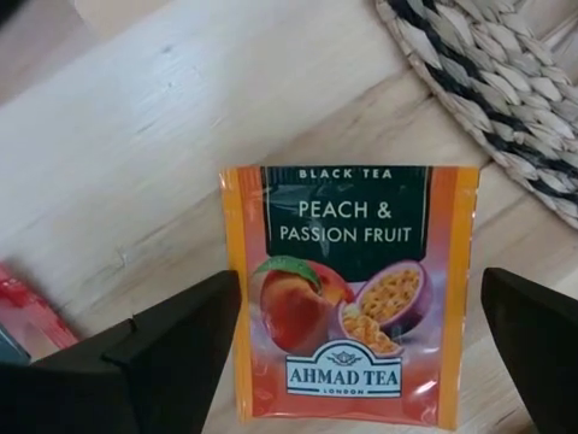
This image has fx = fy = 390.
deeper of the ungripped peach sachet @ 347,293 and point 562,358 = ungripped peach sachet @ 347,293
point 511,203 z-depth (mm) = 115
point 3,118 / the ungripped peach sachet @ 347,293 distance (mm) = 93
